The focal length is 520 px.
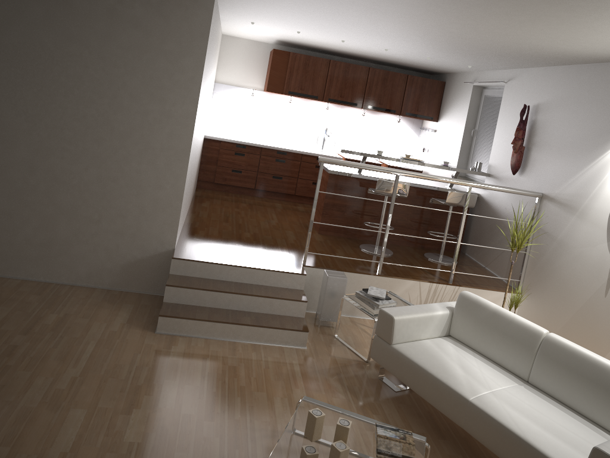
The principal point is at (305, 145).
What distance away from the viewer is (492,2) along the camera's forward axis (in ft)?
10.8

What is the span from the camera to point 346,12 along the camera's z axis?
4.49 meters

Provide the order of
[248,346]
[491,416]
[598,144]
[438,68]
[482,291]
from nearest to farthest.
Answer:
[491,416], [248,346], [598,144], [482,291], [438,68]

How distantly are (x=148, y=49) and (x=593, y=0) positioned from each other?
341cm

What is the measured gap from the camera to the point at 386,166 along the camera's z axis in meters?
8.20

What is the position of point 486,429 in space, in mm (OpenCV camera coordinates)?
(1057, 1655, 3040)

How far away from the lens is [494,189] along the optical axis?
17.0 ft

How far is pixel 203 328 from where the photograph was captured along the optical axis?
414 cm

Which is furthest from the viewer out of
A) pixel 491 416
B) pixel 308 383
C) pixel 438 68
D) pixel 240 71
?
pixel 240 71

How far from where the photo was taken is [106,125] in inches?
181

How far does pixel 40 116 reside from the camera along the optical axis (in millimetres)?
4504

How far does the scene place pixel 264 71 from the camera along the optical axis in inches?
327

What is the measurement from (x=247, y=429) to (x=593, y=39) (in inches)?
140

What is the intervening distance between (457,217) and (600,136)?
2282 millimetres

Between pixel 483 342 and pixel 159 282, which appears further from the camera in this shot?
pixel 159 282

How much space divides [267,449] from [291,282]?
1.82 meters

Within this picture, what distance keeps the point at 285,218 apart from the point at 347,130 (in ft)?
7.78

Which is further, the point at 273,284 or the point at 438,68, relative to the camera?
the point at 438,68

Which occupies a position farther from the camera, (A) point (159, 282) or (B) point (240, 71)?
(B) point (240, 71)

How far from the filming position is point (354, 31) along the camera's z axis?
5.48 metres

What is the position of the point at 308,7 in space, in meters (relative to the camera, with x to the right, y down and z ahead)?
(0.03, -1.21, 4.58)

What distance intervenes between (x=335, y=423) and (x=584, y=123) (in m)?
3.55

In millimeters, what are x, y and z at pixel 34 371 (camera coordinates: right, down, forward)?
(-1720, 1433, 3315)
